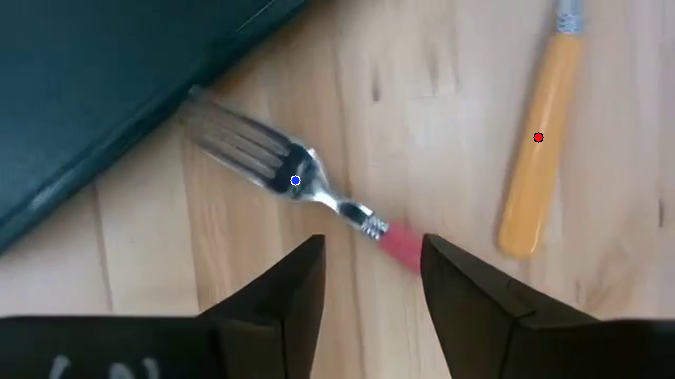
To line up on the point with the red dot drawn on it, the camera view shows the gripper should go up.
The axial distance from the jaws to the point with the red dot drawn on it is 5.0 cm.
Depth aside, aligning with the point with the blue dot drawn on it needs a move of 3.0 cm to the left and 0.8 cm up.
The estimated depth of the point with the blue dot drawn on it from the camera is 14.9 cm.
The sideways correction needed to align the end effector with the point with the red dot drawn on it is 7.4 cm to the right.
